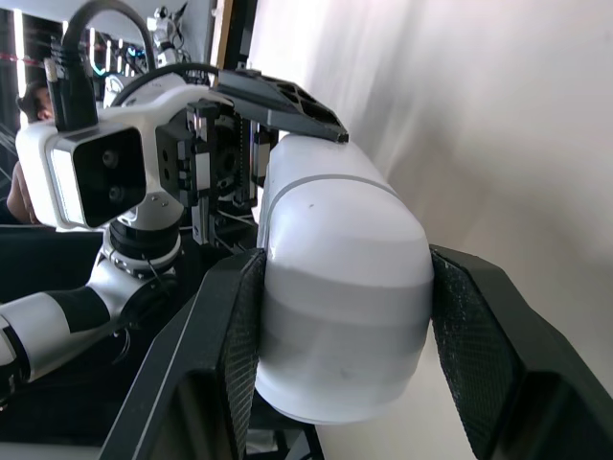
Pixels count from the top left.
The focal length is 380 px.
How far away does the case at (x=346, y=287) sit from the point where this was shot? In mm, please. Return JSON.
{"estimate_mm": 80}
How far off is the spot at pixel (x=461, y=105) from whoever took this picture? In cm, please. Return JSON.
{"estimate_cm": 14.1}
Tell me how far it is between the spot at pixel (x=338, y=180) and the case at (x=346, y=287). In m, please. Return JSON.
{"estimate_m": 0.029}
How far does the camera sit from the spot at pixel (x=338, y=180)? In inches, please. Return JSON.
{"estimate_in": 3.7}
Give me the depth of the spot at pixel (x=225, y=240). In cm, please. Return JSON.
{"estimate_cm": 19.3}
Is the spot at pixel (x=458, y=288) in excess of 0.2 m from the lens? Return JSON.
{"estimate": false}
